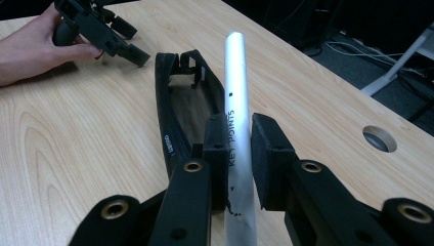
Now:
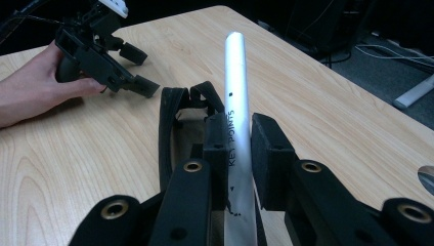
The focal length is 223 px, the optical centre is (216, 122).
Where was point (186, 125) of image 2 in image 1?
[175, 90]
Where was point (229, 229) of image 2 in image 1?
moved
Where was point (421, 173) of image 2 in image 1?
[366, 133]
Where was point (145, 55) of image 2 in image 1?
[135, 30]
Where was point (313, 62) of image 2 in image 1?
[286, 44]
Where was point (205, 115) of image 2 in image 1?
[192, 82]
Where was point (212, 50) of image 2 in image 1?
[196, 30]
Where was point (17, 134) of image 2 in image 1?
[15, 93]
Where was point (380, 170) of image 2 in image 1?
[335, 128]
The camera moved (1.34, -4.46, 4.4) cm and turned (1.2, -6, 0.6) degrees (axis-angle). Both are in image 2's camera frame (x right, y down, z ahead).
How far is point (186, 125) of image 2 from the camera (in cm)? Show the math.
Match in image 1: (175, 90)
Lens distortion: small
Without the rotation = (175, 90) rotated by (-1.2, 6, -0.6) degrees = (199, 95)
Shift in y = 95 − 125 = -30 px
Pixels from centre = 95 − 122 = -27 px
Depth = (focal length × move down − pixels from centre × move ahead) ÷ shift = (223 × (-4.46) − (-27) × 4.4) ÷ (-30) = (-994.58 − (-118.8)) ÷ (-30) = -875.78 ÷ (-30) = 29.2 cm
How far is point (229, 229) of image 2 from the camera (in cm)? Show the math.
Match in image 1: it moved, so can't triangulate
Depth by eye ≈ 8.7 cm
